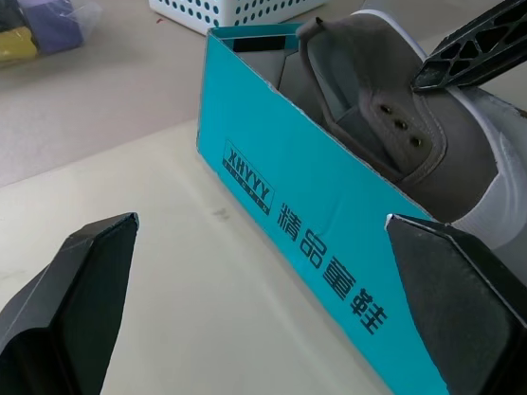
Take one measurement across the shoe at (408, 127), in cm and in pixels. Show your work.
Physical span: about 14.3 cm
Opposite edges: (308, 22), (513, 237)
Span in pixels = sqrt((513 - 308)^2 + (237 - 22)^2) = 297 px
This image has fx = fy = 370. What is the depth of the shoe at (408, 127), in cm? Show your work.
Distance = focal length * physical span / span in pixels = 370 * 14.3 / 297 = 17.8 cm
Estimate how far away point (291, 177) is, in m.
0.18
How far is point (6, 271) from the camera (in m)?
0.19
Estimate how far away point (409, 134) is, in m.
0.19
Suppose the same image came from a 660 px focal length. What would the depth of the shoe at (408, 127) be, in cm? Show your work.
Distance = focal length * physical span / span in pixels = 660 * 14.3 / 297 = 31.8 cm
